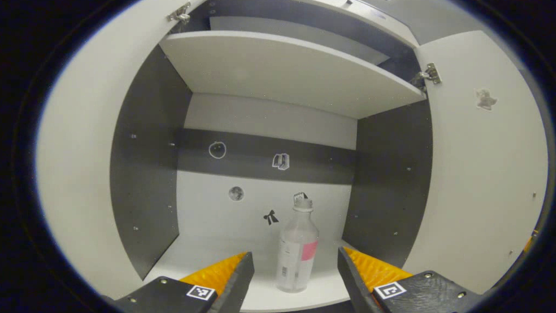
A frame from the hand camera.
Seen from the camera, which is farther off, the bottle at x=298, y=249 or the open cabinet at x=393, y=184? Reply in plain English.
Seen from the camera, of the bottle at x=298, y=249 and the open cabinet at x=393, y=184 the further one is the open cabinet.
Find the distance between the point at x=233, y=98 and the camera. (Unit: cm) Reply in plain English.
The point at x=233, y=98 has a depth from the camera of 43.9 cm.
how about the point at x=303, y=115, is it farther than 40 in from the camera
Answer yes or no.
No.
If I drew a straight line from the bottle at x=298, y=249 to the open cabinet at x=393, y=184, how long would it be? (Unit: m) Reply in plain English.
The distance of the bottle at x=298, y=249 from the open cabinet at x=393, y=184 is about 0.279 m.
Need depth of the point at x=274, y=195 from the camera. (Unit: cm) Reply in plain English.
The depth of the point at x=274, y=195 is 45.7 cm.
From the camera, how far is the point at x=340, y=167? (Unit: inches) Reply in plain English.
The point at x=340, y=167 is at a depth of 19.5 in.
